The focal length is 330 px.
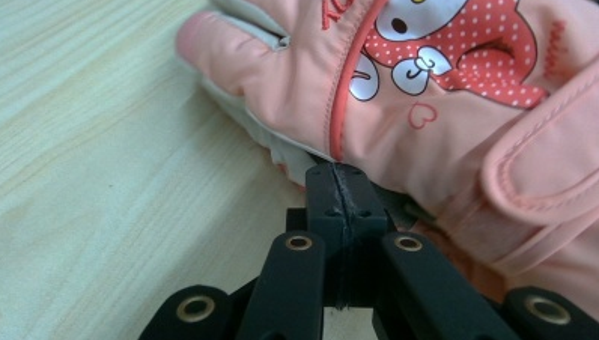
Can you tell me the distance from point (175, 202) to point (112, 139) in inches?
1.57

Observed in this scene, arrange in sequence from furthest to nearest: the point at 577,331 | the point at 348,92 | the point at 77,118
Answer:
the point at 77,118
the point at 348,92
the point at 577,331

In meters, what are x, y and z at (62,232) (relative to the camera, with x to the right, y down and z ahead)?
(-0.088, 0.023, 0.121)

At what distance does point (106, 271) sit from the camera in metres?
0.119

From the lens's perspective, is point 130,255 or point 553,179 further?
point 130,255

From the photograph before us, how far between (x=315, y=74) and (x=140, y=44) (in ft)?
0.329

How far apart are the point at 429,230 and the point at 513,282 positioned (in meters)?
0.028

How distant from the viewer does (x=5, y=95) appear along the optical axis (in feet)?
0.454

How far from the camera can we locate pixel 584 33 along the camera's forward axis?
9.7cm

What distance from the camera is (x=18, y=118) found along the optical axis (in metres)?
0.136

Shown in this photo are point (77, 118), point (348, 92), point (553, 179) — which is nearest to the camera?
point (553, 179)

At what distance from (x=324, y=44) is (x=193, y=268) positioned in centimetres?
9.9

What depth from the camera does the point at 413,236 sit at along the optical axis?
73 mm

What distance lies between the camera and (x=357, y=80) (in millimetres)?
121

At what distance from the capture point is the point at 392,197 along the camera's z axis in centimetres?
11.6

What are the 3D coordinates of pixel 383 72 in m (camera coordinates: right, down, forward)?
(0.030, -0.035, 0.118)

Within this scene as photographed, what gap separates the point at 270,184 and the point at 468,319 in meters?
0.107

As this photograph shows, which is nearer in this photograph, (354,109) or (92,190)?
(354,109)

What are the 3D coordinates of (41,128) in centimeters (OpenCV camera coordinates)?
(-10.7, -1.7, 13.6)

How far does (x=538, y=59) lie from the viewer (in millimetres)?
103

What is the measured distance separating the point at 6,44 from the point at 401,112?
0.574ft

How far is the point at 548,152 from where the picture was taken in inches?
3.73

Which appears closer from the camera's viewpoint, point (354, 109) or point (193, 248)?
point (354, 109)
